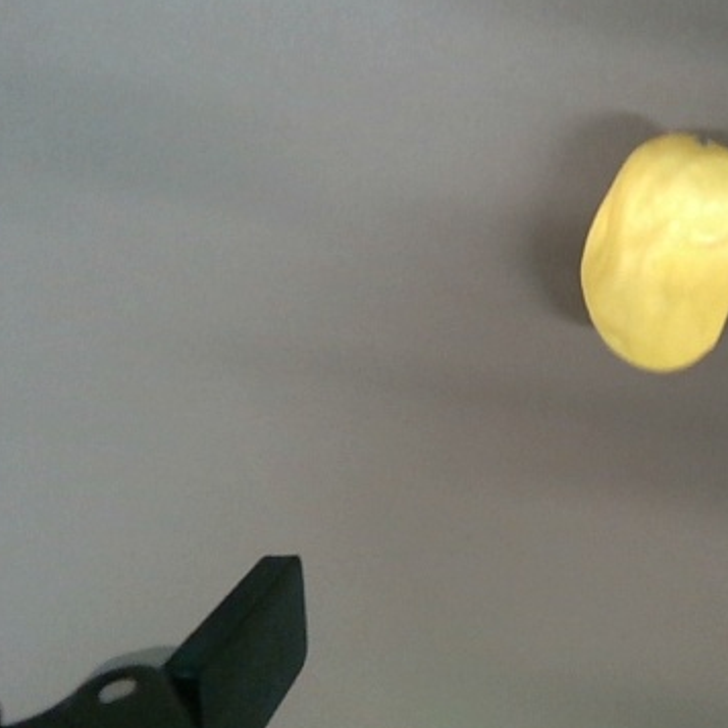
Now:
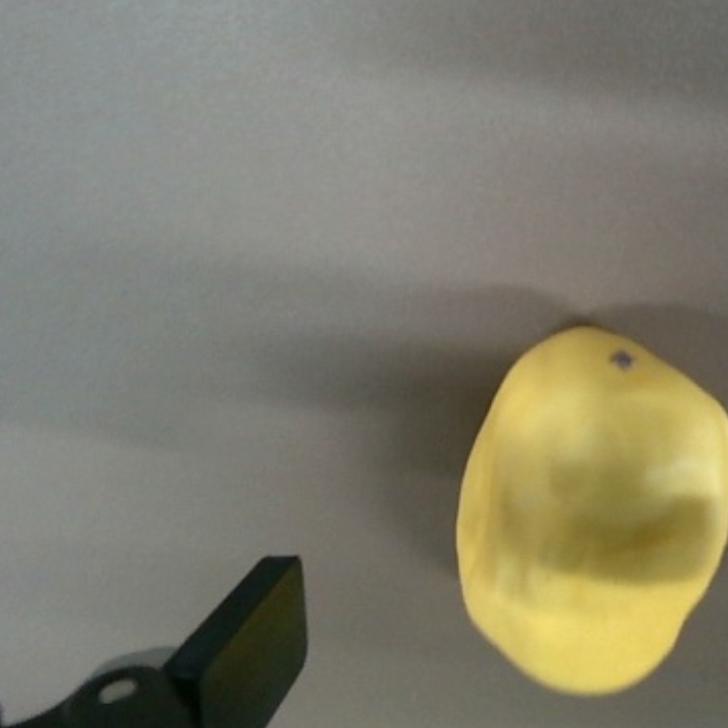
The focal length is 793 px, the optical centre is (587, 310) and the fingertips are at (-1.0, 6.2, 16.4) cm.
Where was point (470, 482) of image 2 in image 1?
[595, 232]
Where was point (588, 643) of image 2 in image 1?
[666, 322]
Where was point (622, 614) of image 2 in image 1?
[689, 301]
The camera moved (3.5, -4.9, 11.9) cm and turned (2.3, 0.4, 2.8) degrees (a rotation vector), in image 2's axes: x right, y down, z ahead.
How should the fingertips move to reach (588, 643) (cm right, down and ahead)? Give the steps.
Same point in image 1: (666, 322)
Lens distortion: small
With the camera's turn undone = (666, 322) rotated by (-2.3, -0.4, -2.8) degrees = (662, 350)
Parallax in y = 350 − 643 = -293 px
Pixels from centre = 350 − 310 = 40 px
Depth = (focal length × move down − pixels from centre × move ahead) ÷ parallax = (793 × (-4.9) − 40 × 11.9) ÷ (-293) = (-3885.7 − 476) ÷ (-293) = -4361.7 ÷ (-293) = 14.9 cm
Right of the camera = (x − centre x) × depth ÷ focal length = (588 − 587) × 14.9 ÷ 793 = 0.0 cm
Down from the camera = (y − centre y) × depth ÷ focal length = (643 − 310) × 14.9 ÷ 793 = 6.3 cm
From the fingertips = (right, down, depth) − fingertips = (0.0, 6.3, 14.9) − (-1.0, 6.2, 16.4) = (1.0, 0.1, -1.5) cm
Between the fingers? yes
